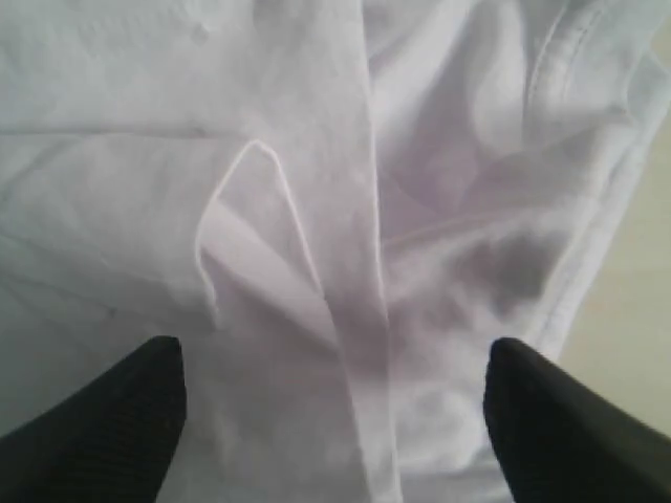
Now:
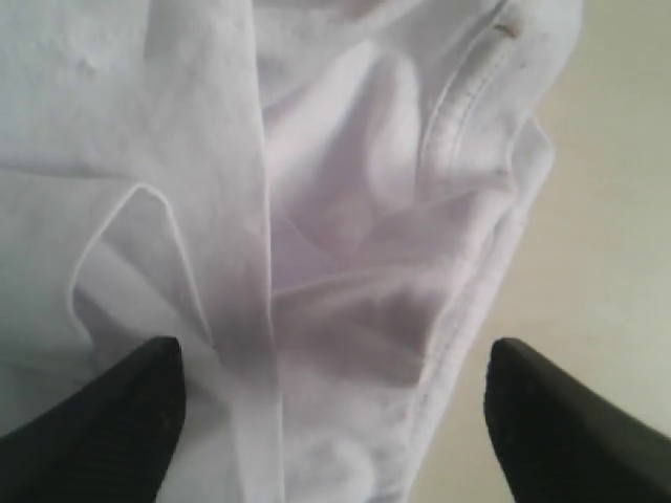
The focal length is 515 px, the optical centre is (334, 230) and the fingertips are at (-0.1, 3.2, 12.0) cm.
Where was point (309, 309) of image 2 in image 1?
[419, 256]
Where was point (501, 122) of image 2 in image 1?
[616, 56]
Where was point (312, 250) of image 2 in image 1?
[410, 203]
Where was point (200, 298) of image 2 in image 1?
[310, 250]
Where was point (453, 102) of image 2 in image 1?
[562, 38]
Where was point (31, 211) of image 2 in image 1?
[155, 171]
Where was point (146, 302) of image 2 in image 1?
[260, 256]
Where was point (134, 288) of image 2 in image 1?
[249, 243]
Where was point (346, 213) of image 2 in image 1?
[448, 163]
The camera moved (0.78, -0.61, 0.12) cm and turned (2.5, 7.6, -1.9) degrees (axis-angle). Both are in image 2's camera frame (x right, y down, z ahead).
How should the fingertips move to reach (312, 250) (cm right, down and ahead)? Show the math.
Same point in image 1: (410, 203)
Lens distortion: small
Without the rotation = (410, 203) rotated by (-2.5, -7.6, 1.9) degrees = (342, 227)
Disparity in x = 342 - 312 = 30 px
Pixels from centre = 342 - 334 = 8 px
Depth = (focal length × move right - pixels from centre × move ahead) / disparity = (515 × 0.78 - 8 × 0.12) / 30 = (401.7 - 0.96) / 30 = 400.74 / 30 = 13.4 cm
Right of the camera = (x - centre x) × depth / focal length = (312 - 334) × 13.4 / 515 = -0.6 cm
Down from the camera = (y - centre y) × depth / focal length = (250 - 230) × 13.4 / 515 = 0.5 cm
Offset = (right, down, depth) - fingertips = (-0.6, 0.5, 13.4) - (-0.1, 3.2, 12.0) = (-0.5, -2.7, 1.4) cm
Would the fingertips close on that exact spot? no
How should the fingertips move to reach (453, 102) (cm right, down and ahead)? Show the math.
Same point in image 1: (562, 38)
Lens distortion: small, but the shift is too small to rely on once the turn is undone
Depth by eye ≈ 13.9 cm
Right of the camera = (x - centre x) × depth / focal length = (453 - 334) × 13.9 / 515 = 3.2 cm
Down from the camera = (y - centre y) × depth / focal length = (102 - 230) × 13.9 / 515 = -3.5 cm
Offset = (right, down, depth) - fingertips = (3.2, -3.5, 13.9) - (-0.1, 3.2, 12.0) = (3.3, -6.7, 1.9) cm
Would the fingertips close on that exact spot? no
